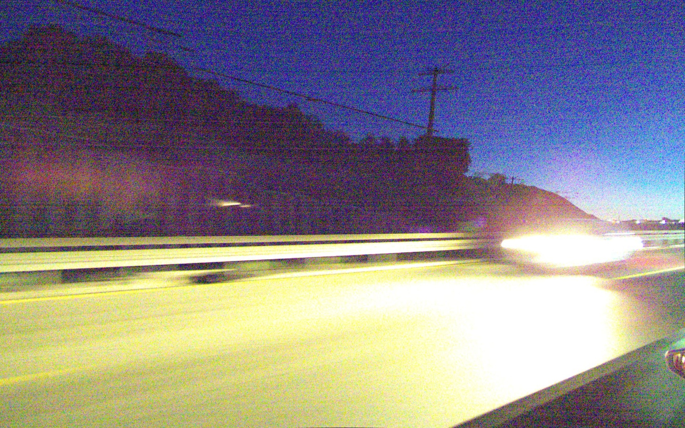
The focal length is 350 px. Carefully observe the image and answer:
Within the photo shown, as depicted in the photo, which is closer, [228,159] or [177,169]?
[177,169]

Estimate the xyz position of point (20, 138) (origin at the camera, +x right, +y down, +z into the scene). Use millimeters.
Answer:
(-36826, -8446, 39821)

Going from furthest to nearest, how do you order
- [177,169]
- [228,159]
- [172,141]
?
[228,159] > [172,141] > [177,169]

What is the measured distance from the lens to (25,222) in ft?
127

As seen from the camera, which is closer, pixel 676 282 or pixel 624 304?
pixel 624 304

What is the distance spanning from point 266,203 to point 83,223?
75.5 feet

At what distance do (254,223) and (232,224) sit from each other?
10.6 feet

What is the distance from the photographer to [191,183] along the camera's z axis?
48.9 meters

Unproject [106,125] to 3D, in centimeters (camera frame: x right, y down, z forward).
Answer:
(-3914, -1439, 5763)

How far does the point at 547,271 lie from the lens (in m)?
10.0

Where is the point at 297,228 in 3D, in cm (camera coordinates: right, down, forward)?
(-776, 188, 5728)

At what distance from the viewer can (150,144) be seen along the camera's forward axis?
58.4 metres

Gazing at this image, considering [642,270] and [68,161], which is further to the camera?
[68,161]

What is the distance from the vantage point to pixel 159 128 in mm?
61876

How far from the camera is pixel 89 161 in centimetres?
4270

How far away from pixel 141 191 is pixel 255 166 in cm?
3051

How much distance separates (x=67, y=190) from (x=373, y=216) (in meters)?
45.6

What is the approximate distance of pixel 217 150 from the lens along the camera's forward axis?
213 ft

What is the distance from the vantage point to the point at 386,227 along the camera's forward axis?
6755 cm

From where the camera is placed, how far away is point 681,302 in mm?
6478

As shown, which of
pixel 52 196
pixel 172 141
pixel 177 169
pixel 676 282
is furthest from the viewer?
pixel 172 141

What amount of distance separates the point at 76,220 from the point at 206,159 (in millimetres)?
23177

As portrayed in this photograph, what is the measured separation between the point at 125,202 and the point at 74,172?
6191 millimetres
